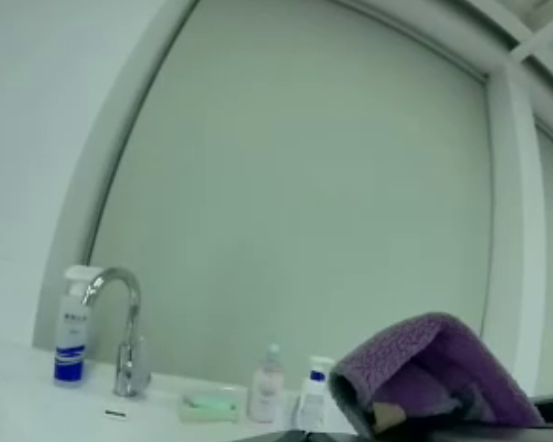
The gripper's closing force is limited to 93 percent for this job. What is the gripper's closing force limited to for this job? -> The closing force is limited to 93 percent.
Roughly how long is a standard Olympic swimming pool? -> A standard Olympic swimming pool is 50 metres long.
How far does the camera sit from the spot at (239,98) in millimetres? Tell me briefly. -> Close to 1017 millimetres.
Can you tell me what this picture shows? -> It shows a white counter with a curved metal tap, some bottles and a green item in a dish, with a purple cloth at the lower right and a large pale panel behind.
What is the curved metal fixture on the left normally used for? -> Running water for washing
Which one is more in the foreground, the faucet at pixel (126,369) or the cloth at pixel (435,373)? Tell me briefly. -> Going with the cloth.
